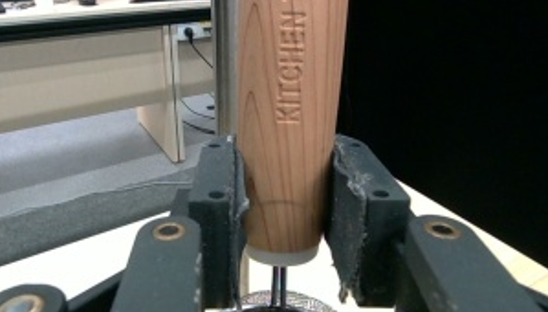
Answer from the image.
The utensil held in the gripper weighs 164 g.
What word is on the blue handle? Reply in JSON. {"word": "KITCHEN", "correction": "The handle is brown and wood-grained, not blue."}
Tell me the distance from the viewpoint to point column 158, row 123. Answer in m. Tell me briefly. It's 2.01 metres away.
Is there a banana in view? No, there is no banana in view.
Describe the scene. A dark gripper holds an upright utensil by its brown, wood-grained handle, above a pale surface. Behind it are a desk with cables and a grey floor on the left, and a black area on the right.
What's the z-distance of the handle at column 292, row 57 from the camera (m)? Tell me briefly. The depth is 0.09 metres.
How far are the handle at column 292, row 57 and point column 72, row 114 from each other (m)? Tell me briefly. Close to 1.67 metres.
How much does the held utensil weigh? 164 g
